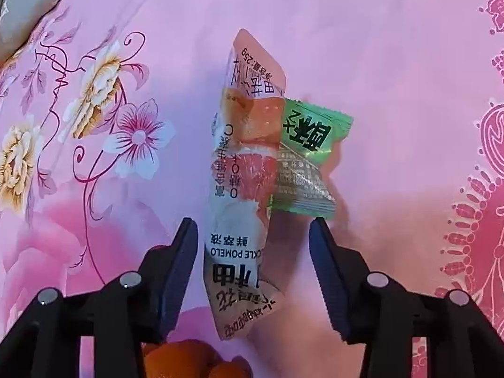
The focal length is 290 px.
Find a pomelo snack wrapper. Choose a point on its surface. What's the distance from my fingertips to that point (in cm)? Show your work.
Where the fingertips would meet: at (255, 230), depth ≈ 12.9 cm
Pomelo snack wrapper: at (247, 126), depth ≈ 11.3 cm
Forward = object depth − fingertip depth = 11.3 − 12.9 = -1.6 cm
Right of the fingertips ≈ -0.3 cm
Down from the fingertips ≈ -4.6 cm
Straight-line distance = √(forward² + right² + down²) = √((-1.6)² + (-0.3)² + (-4.6)²) = 4.9 cm
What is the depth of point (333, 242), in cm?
9.8
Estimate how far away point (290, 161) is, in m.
0.130
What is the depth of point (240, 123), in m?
0.112
